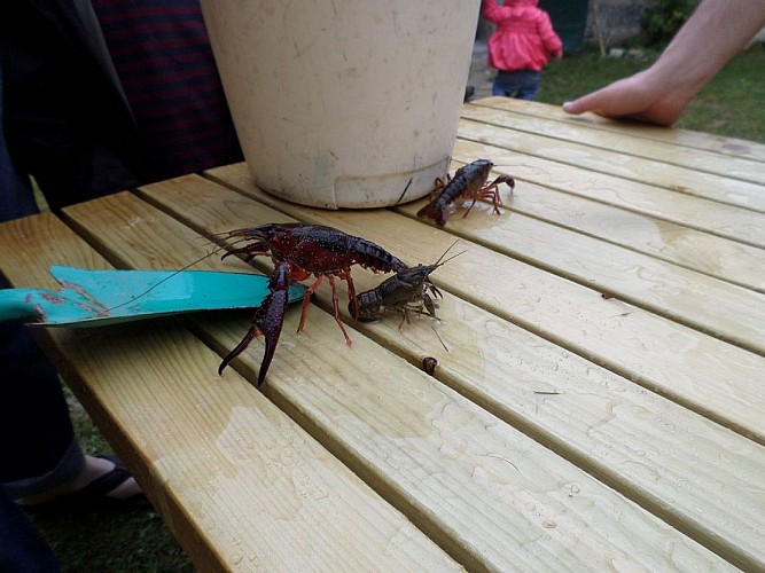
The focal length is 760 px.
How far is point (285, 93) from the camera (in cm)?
84.3
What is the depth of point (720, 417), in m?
0.630
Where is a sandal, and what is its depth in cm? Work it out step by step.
Location: (96, 494)
Edges: (25, 509), (141, 492)
Apparent size = √((141 − 25)² + (509 − 492)²) = 117 px
True size ≈ 17.0 cm
Distance = focal length × true size ÷ apparent size = 760 × 17.0 ÷ 117 = 110.4 cm
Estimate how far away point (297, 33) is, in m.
0.797
